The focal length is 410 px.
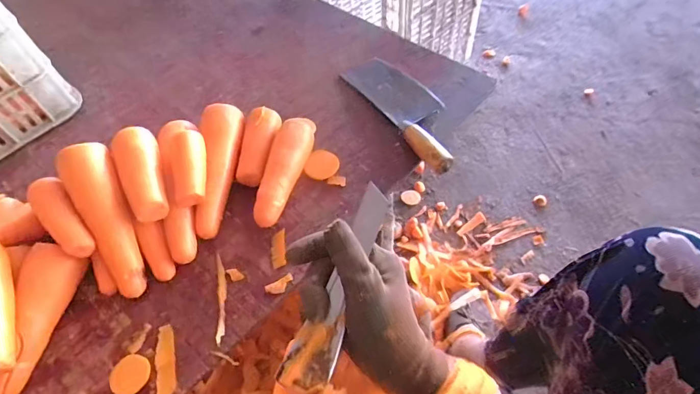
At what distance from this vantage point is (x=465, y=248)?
86.7 cm

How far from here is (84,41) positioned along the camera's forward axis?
80.8 centimetres

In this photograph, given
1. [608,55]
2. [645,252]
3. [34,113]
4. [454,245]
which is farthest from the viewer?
[608,55]

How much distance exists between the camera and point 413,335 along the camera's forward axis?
1.007 ft

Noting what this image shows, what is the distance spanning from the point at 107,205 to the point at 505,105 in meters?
0.964

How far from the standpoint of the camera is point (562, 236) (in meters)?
0.878

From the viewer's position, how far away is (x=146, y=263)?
1.618 feet

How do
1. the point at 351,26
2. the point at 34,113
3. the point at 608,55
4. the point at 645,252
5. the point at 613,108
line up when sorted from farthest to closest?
the point at 608,55 > the point at 613,108 > the point at 351,26 > the point at 34,113 > the point at 645,252

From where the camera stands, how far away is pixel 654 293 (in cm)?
36.2

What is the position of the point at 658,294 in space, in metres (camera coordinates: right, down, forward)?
(0.274, 0.086, 0.360)

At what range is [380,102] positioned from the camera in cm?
63.0

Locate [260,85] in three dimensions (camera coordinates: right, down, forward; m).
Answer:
(-0.153, -0.189, 0.693)

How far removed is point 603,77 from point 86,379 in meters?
1.282

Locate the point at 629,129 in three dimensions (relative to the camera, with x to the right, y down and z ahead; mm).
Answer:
(688, -165, 1000)

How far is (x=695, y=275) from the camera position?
1.161ft

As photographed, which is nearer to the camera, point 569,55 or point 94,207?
point 94,207

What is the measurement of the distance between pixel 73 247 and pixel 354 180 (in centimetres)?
34.6

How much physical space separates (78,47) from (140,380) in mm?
685

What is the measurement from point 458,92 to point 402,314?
1.467ft

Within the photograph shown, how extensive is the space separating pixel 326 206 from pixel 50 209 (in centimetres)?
32.6

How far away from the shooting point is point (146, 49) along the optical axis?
2.521 feet

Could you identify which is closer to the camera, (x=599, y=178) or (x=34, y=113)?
(x=34, y=113)

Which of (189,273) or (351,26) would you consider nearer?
(189,273)
